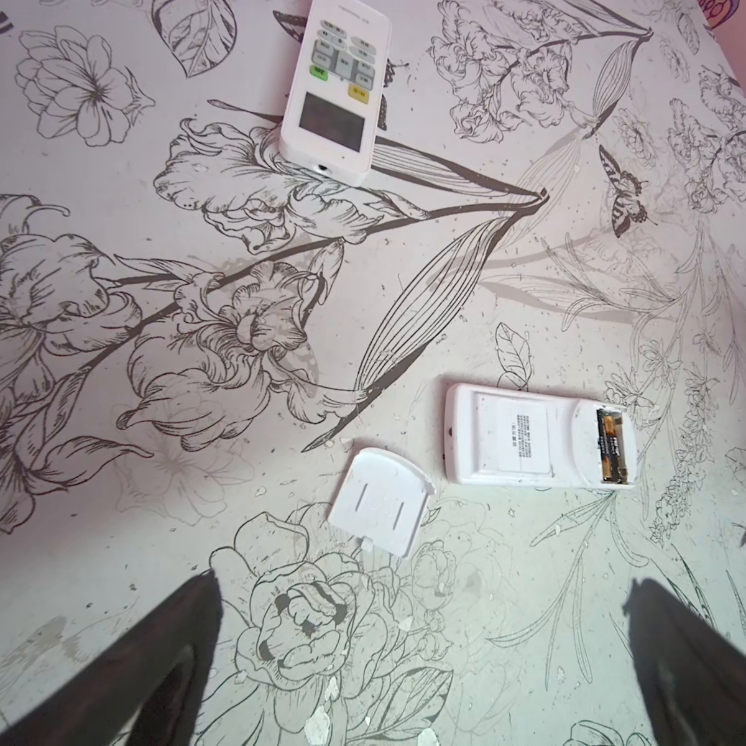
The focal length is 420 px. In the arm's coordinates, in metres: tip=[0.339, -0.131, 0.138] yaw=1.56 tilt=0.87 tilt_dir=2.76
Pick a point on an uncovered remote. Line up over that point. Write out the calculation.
Uncovered remote: at (520, 442)
Spot straight below the gripper: (310, 559)
Gap right in the image ≈ 0.118 m
Gap up in the image ≈ 0.058 m
Image right, in the arm's axes = (cos(yaw), sin(yaw)) = (cos(1.56), sin(1.56)) = (0.011, 1.000)
Image up, in the arm's axes = (-sin(yaw), cos(yaw)) = (-1.000, 0.011)
Move = gap right * image right + gap up * image up = 0.118 * (0.011, 1.000) + 0.058 * (-1.000, 0.011) = (-0.057, 0.119) m
New position = tip + move = (0.339, -0.131) + (-0.057, 0.119) = (0.282, -0.012) m
Length of the move = sqrt((-0.057)^2 + 0.119^2) = 0.132 m
Lined up before the move (within 0.02 m)? 0.132 >= 0.02, so no
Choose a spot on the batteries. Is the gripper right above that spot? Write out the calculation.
Batteries: at (610, 445)
Spot straight below the gripper: (310, 559)
Gap right in the image ≈ 0.198 m
Gap up in the image ≈ 0.062 m
Image right, in the arm's axes = (cos(yaw), sin(yaw)) = (cos(1.56), sin(1.56)) = (0.011, 1.000)
Image up, in the arm's axes = (-sin(yaw), cos(yaw)) = (-1.000, 0.011)
Move = gap right * image right + gap up * image up = 0.198 * (0.011, 1.000) + 0.062 * (-1.000, 0.011) = (-0.060, 0.199) m
New position = tip + move = (0.339, -0.131) + (-0.060, 0.199) = (0.279, 0.068) m
Length of the move = sqrt((-0.060)^2 + 0.199^2) = 0.208 m
Lined up (within 0.02 m)? 0.208 >= 0.02, so no
